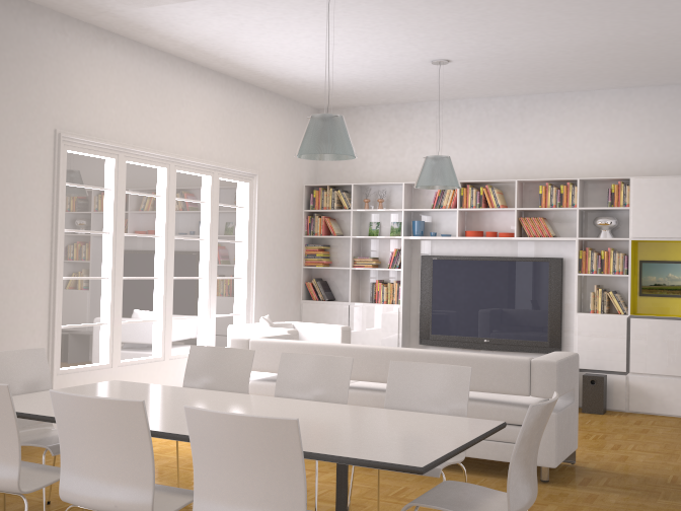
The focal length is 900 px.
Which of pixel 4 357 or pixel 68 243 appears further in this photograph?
pixel 68 243

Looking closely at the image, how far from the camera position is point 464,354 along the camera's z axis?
257 inches

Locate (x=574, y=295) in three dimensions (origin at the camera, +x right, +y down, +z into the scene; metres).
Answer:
(2.59, 0.44, 10.26)

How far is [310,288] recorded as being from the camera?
11.4 meters

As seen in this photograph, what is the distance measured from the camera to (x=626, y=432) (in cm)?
850

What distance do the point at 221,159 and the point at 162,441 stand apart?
3.47 m

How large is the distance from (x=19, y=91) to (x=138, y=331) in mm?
2583

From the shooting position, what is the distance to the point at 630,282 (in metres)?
9.75

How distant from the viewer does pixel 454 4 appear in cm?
700

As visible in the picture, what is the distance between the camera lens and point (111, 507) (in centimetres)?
349

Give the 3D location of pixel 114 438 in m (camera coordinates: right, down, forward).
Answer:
(-0.88, 0.71, 3.46)

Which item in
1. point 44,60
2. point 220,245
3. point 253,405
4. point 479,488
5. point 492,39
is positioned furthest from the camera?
point 220,245

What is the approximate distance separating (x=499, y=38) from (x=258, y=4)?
89.1 inches

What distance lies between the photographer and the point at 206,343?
9.40 meters

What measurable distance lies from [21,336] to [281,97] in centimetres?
495

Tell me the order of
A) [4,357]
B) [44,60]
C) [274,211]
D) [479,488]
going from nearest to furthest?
[479,488] → [4,357] → [44,60] → [274,211]

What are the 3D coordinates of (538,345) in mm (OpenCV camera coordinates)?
(2218, 1007, 10326)

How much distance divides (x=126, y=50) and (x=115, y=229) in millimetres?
1648

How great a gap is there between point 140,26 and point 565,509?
16.9 feet

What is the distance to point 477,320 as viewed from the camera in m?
10.6

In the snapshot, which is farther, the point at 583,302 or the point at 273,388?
the point at 583,302

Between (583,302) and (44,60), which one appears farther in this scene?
(583,302)

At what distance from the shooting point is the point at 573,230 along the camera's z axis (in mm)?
10277
